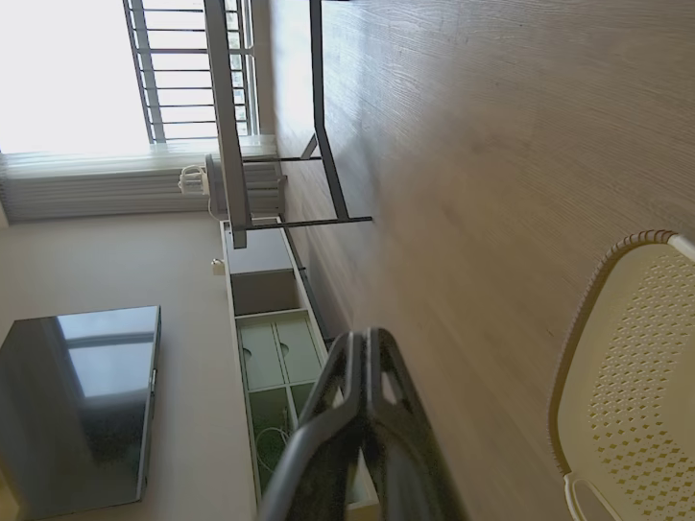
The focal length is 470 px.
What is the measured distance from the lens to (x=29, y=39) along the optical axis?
3.41 m

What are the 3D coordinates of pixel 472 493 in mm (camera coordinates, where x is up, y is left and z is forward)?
(-564, -301, 1135)

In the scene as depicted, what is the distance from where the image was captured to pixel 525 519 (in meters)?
0.91

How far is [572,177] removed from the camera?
28.81 inches

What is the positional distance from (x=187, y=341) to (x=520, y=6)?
2149 millimetres

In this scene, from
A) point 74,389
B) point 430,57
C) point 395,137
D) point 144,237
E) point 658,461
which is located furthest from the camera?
point 144,237

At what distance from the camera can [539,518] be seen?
87.1 cm

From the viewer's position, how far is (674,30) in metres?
0.54

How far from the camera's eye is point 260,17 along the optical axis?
141.79 inches

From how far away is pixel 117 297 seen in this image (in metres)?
2.79

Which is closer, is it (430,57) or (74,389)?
(430,57)

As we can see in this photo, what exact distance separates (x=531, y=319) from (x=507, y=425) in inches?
9.70

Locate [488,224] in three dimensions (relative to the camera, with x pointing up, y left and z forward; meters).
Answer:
(0.074, -0.298, 1.012)

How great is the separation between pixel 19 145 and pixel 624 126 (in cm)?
427.3

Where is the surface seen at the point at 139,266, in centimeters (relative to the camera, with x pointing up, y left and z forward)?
(-4.1, 133.2, 309.4)

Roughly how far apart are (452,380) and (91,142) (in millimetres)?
3639

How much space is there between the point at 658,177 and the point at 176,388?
206.9 cm

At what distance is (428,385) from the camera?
4.628ft

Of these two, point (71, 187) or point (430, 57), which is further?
point (71, 187)

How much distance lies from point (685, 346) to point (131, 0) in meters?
4.00

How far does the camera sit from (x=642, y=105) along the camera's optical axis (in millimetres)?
589

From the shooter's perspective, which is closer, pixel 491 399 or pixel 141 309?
pixel 491 399

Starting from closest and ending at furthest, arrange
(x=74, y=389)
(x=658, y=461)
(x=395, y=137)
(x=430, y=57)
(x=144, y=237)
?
(x=658, y=461), (x=430, y=57), (x=395, y=137), (x=74, y=389), (x=144, y=237)
